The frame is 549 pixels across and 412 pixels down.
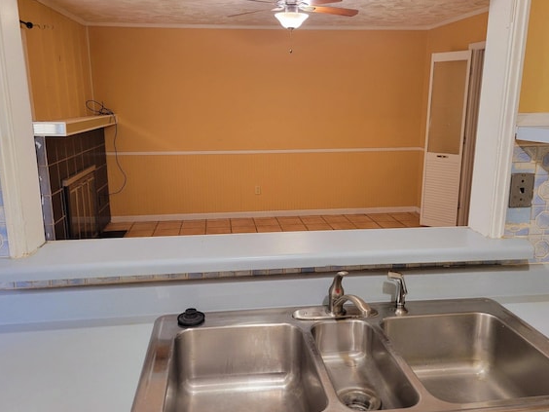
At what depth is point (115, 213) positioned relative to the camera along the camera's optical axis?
558 cm

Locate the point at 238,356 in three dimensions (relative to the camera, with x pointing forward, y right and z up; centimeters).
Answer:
(126, -10, -43)

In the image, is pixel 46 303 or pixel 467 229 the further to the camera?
pixel 467 229

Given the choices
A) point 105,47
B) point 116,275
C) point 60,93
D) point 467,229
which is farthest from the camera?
point 105,47

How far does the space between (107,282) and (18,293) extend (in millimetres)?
244

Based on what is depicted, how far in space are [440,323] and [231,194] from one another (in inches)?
177

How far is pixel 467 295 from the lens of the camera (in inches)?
56.1

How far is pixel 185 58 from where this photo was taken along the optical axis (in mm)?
5348

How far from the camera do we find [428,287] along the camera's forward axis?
1.41 meters

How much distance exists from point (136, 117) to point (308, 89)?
2.17 metres

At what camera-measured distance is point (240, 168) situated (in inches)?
222

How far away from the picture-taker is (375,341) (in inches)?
48.7

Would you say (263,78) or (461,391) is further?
(263,78)

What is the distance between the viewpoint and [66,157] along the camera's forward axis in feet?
12.6

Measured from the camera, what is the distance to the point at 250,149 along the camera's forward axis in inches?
221

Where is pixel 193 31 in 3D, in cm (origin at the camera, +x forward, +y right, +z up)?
(528, -98, 211)

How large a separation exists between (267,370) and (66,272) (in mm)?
626

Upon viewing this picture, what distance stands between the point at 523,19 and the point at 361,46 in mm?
4537

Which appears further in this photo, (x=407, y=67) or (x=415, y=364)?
(x=407, y=67)

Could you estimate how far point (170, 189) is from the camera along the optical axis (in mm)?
5580

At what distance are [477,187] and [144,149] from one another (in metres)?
4.64

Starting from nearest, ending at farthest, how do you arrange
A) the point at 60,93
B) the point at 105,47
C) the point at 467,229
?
1. the point at 467,229
2. the point at 60,93
3. the point at 105,47

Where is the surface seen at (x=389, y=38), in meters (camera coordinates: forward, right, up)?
(5.56, 1.46, 2.12)
